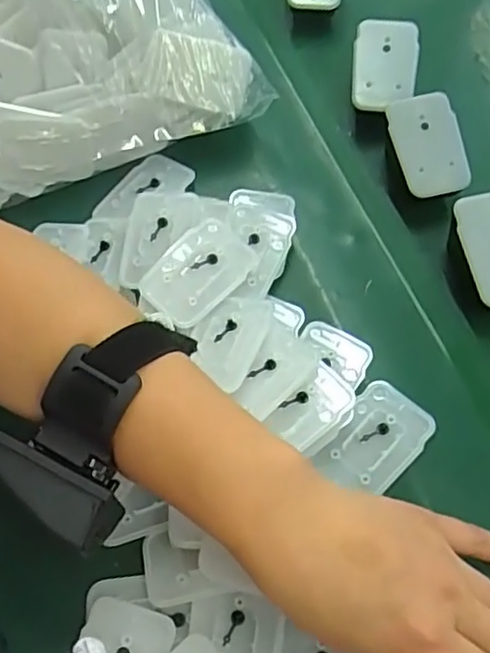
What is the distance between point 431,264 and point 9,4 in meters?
0.324

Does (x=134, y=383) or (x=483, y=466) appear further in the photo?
(x=483, y=466)

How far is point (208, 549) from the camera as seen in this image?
308 mm

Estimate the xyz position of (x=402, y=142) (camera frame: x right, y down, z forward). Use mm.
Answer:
(101, -118, 409)

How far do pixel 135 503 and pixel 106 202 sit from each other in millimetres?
207

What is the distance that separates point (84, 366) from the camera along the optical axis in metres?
0.265

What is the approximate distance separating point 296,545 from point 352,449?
0.098 metres

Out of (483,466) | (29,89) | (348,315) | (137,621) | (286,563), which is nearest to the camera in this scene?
(286,563)

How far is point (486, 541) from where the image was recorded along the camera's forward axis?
289mm

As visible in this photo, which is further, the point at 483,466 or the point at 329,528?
the point at 483,466

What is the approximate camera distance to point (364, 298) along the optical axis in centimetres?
38.8

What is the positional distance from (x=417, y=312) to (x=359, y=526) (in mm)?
160

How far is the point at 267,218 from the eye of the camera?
401 mm

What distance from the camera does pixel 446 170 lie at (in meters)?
0.403

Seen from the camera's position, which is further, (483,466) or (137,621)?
(483,466)

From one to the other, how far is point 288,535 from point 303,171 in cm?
27.6

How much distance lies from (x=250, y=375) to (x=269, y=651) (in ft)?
0.455

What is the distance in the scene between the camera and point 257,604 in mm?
308

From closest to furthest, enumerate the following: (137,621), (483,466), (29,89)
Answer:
1. (137,621)
2. (483,466)
3. (29,89)

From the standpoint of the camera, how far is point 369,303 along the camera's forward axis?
0.385 m

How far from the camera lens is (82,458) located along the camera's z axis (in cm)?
27.7

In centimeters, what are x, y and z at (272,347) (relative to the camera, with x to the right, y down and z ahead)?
(1.5, 1.2, 35.3)

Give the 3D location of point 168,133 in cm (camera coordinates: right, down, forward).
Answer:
(-5.1, -12.9, 42.6)
